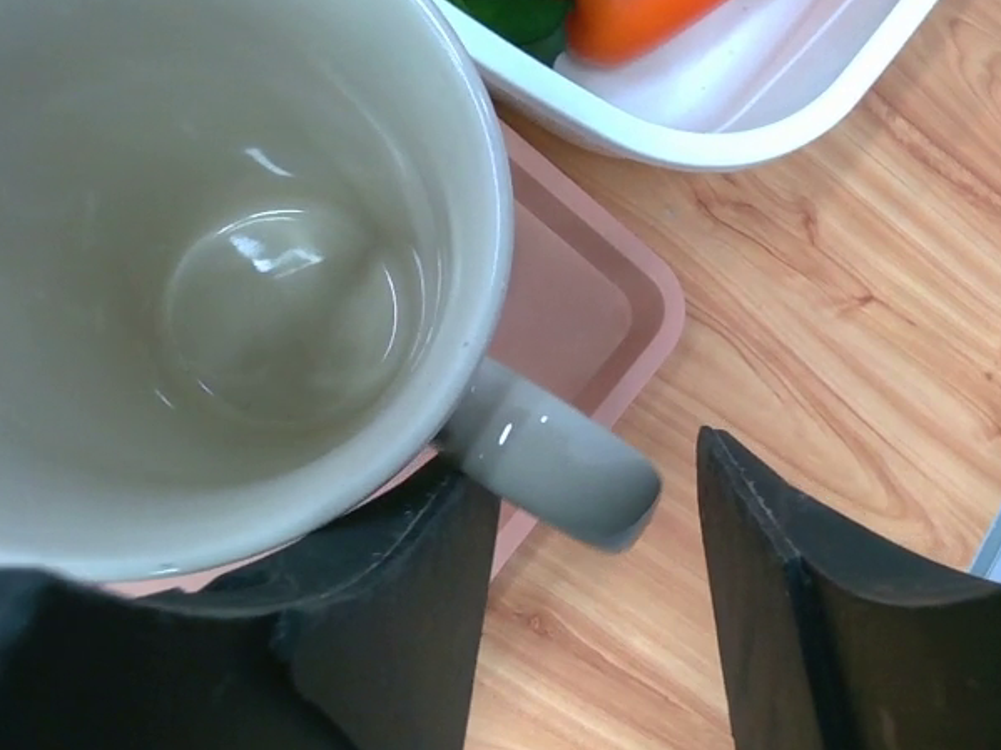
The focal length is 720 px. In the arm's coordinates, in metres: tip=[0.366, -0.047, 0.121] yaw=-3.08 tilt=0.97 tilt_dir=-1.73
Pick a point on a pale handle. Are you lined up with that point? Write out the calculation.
Pale handle: at (520, 440)
Spot straight below the gripper: (576, 448)
Offset right in the picture ≈ -0.018 m
Offset up in the picture ≈ 0.004 m
Picture right, in the arm's axes = (cos(yaw), sin(yaw)) = (cos(-3.08), sin(-3.08)) = (-0.998, -0.062)
Picture up, in the arm's axes = (-sin(yaw), cos(yaw)) = (0.062, -0.998)
Move = offset right × picture right + offset up × picture up = -0.018 × (-0.998, -0.062) + 0.004 × (0.062, -0.998) = (0.018, -0.003) m
Goal = tip + move = (0.366, -0.047) + (0.018, -0.003) = (0.384, -0.050) m
Distance to move = √(0.018² + (-0.003)²) = 0.018 m
Lined up (within 0.02 m)? 0.018 < 0.02, so yes
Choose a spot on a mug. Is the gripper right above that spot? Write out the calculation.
Mug: at (211, 194)
Spot straight below the gripper: (576, 448)
Offset right in the picture ≈ -0.076 m
Offset up in the picture ≈ 0.057 m
Picture right, in the arm's axes = (cos(yaw), sin(yaw)) = (cos(-3.08), sin(-3.08)) = (-0.998, -0.062)
Picture up, in the arm's axes = (-sin(yaw), cos(yaw)) = (0.062, -0.998)
Move = offset right × picture right + offset up × picture up = -0.076 × (-0.998, -0.062) + 0.057 × (0.062, -0.998) = (0.079, -0.052) m
Goal = tip + move = (0.366, -0.047) + (0.079, -0.052) = (0.445, -0.099) m
Distance to move = √(0.079² + (-0.052)²) = 0.095 m
Lined up (within 0.02 m)? 0.095 ≥ 0.02, so no
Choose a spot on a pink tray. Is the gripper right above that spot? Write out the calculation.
Pink tray: at (594, 308)
Spot straight below the gripper: (576, 448)
Offset right in the picture ≈ 0.029 m
Offset up in the picture ≈ 0.042 m
Picture right, in the arm's axes = (cos(yaw), sin(yaw)) = (cos(-3.08), sin(-3.08)) = (-0.998, -0.062)
Picture up, in the arm's axes = (-sin(yaw), cos(yaw)) = (0.062, -0.998)
Move = offset right × picture right + offset up × picture up = 0.029 × (-0.998, -0.062) + 0.042 × (0.062, -0.998) = (-0.026, -0.044) m
Goal = tip + move = (0.366, -0.047) + (-0.026, -0.044) = (0.340, -0.091) m
Distance to move = √((-0.026)² + (-0.044)²) = 0.051 m
Lined up (within 0.02 m)? 0.051 ≥ 0.02, so no
